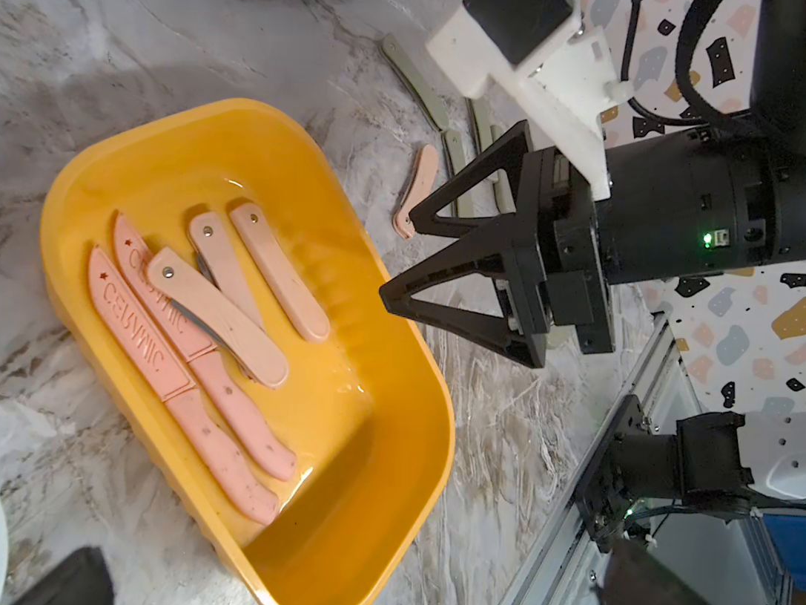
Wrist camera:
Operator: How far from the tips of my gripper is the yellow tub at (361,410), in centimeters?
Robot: about 25.8 cm
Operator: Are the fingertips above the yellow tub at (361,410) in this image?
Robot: no
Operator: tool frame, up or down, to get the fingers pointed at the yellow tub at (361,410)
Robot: down
